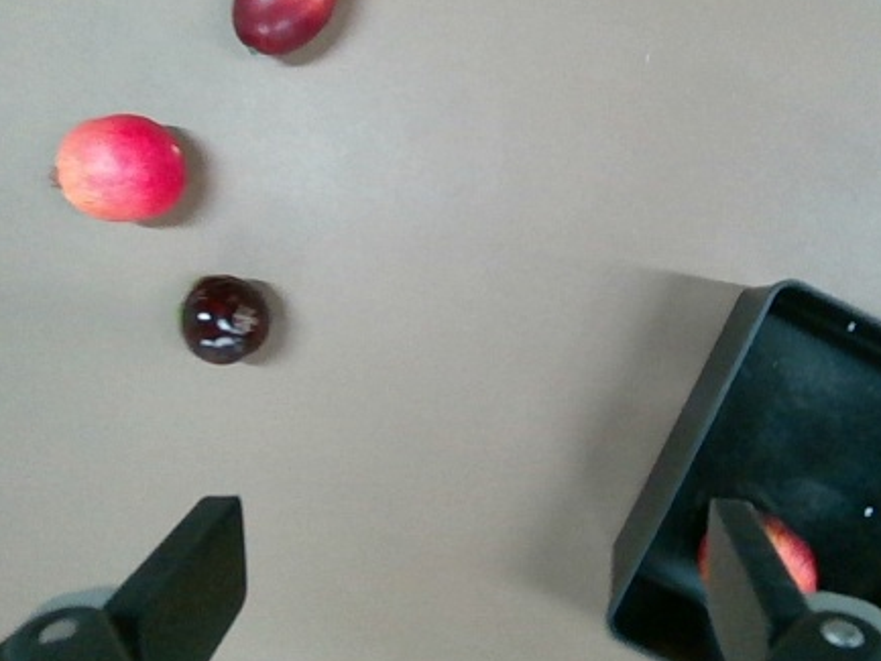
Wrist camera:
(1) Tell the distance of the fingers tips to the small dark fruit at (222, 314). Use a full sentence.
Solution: The distance from the fingertips to the small dark fruit at (222, 314) is 41.3 cm.
